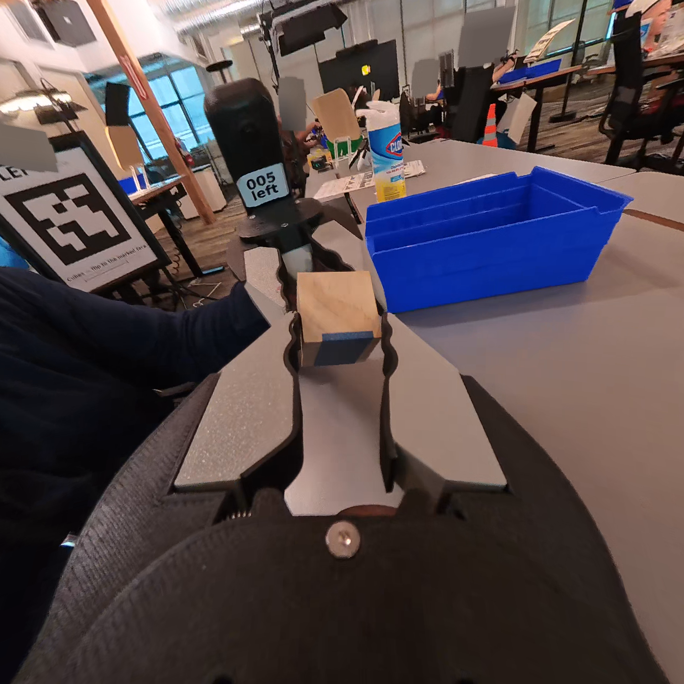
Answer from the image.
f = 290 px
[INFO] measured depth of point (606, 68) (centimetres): 222
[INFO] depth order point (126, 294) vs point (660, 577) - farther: point (126, 294)
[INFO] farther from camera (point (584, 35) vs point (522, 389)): point (584, 35)
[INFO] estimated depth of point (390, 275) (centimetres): 37
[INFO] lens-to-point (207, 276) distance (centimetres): 300
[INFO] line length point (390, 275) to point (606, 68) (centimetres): 338
